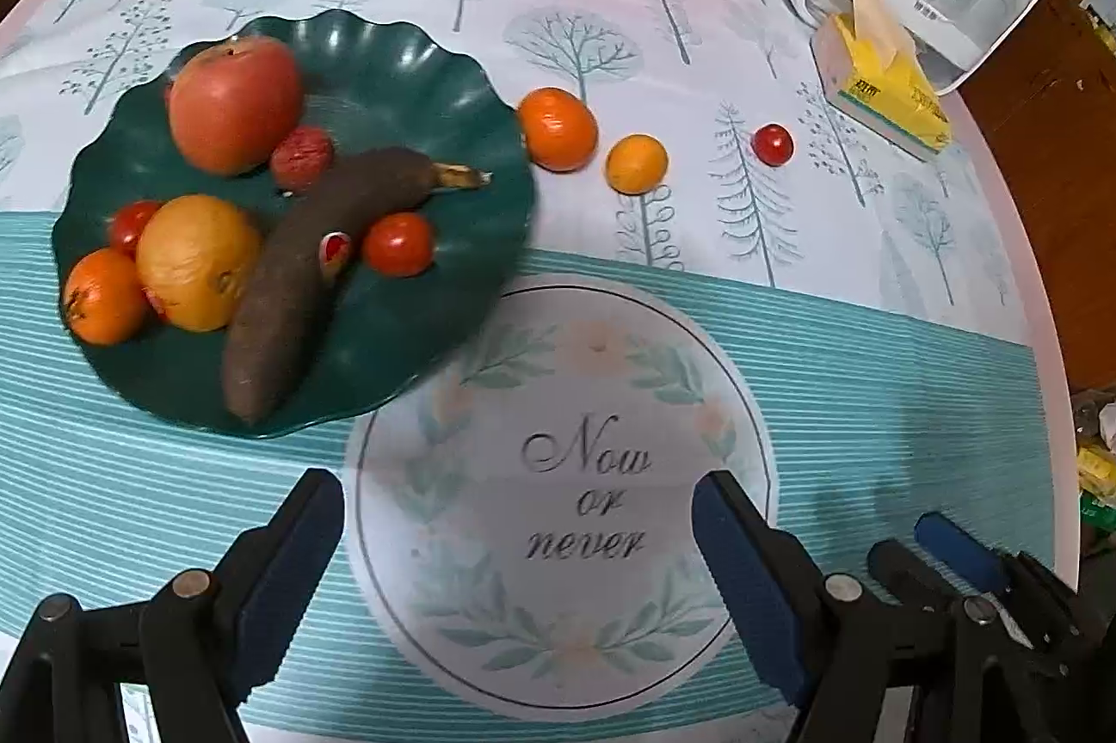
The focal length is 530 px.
Q1. Of the tissue box near [894, 99] and the dark green plate, which lies nearer to the camera?
A1. dark green plate

Q2. To pick up the small red tomato near [397, 247], how wide is it across? I need it in inches. A rough figure will do. Just the number.
A2. 1

Q3. Camera-to-apple near [235, 99] range? I need it in inches. A rough figure will do. Just the number.
A3. 8

